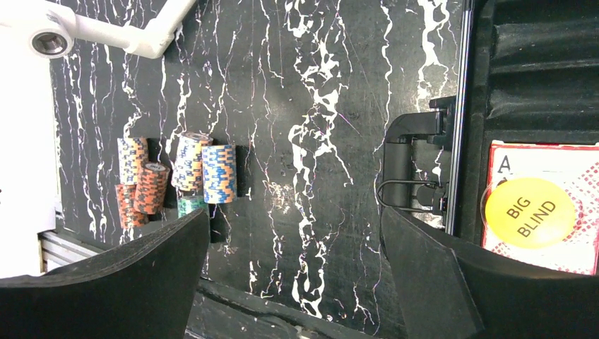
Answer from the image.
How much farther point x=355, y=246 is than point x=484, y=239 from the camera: 0.091 m.
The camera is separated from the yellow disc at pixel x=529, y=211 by 0.202 m.
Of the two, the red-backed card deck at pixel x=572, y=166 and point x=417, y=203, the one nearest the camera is the red-backed card deck at pixel x=572, y=166.
